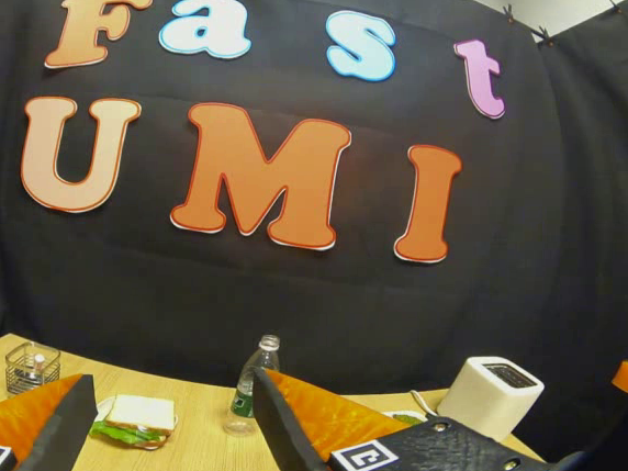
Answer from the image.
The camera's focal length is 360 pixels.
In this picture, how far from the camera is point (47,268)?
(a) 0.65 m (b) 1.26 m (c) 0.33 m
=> a
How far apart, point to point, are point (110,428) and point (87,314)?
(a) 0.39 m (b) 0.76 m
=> a
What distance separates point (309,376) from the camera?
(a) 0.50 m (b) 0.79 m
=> b
